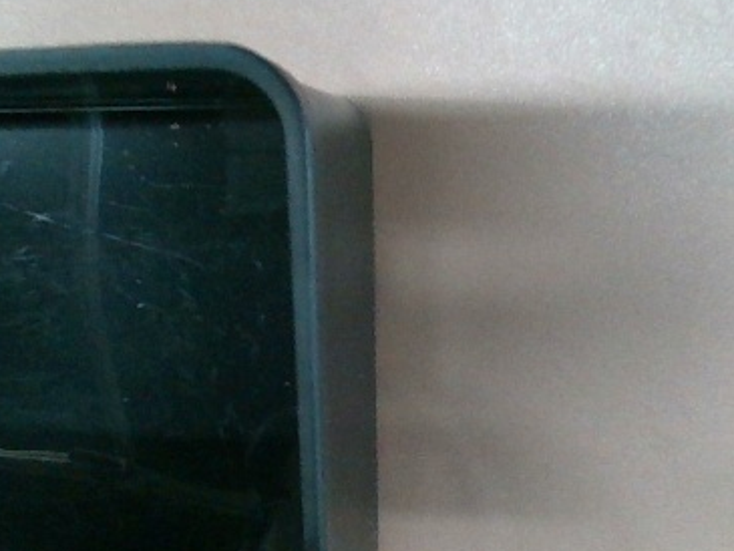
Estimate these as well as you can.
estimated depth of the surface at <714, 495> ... 22.4 cm
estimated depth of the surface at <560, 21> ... 20.3 cm
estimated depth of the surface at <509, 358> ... 22.6 cm
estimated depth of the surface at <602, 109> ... 20.6 cm
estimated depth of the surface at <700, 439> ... 22.1 cm
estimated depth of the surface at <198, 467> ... 22.7 cm
